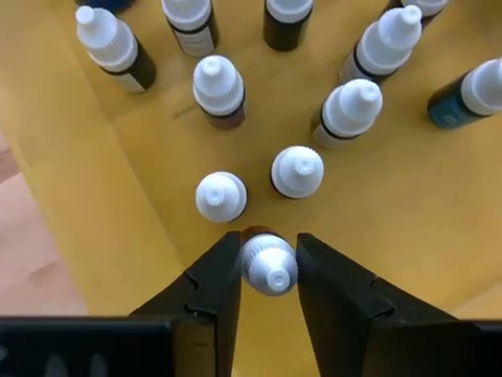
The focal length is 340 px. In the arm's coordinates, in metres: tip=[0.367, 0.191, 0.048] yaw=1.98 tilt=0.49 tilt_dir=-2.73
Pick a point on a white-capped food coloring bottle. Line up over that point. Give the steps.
White-capped food coloring bottle: at (268, 263)
Where the gripper would land: (274, 250)
Gap right in the image: about -0.003 m
Gap up in the image: about -0.003 m
Image right, in the arm's axes = (cos(yaw), sin(yaw)) = (cos(1.98), sin(1.98)) = (-0.398, 0.917)
Image up, in the arm's axes = (-sin(yaw), cos(yaw)) = (-0.917, -0.398)
Move = gap right * image right + gap up * image up = -0.003 * (-0.398, 0.917) + (-0.003) * (-0.917, -0.398) = (0.004, -0.002) m
Target = tip + move = (0.367, 0.191) + (0.004, -0.002) = (0.371, 0.189) m
Distance to move = sqrt(0.004^2 + (-0.002)^2) = 0.004 m
Lined up already (within 0.02 m)? 0.004 < 0.02, so yes
